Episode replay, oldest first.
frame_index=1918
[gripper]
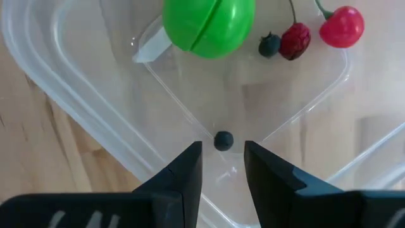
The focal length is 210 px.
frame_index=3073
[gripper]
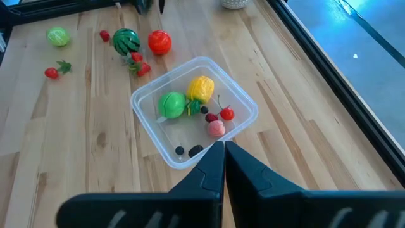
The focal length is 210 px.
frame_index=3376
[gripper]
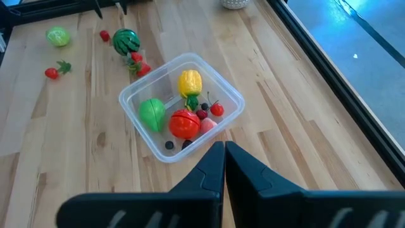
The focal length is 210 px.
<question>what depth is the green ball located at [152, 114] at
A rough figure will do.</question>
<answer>370 mm</answer>
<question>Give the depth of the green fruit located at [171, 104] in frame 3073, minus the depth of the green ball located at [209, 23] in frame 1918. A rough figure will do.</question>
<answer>275 mm</answer>
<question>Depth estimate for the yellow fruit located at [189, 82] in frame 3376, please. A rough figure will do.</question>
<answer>390 mm</answer>
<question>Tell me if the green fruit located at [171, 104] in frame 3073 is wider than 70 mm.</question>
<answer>nope</answer>
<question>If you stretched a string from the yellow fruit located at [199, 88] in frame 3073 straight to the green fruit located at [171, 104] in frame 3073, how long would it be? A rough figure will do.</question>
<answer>61 mm</answer>
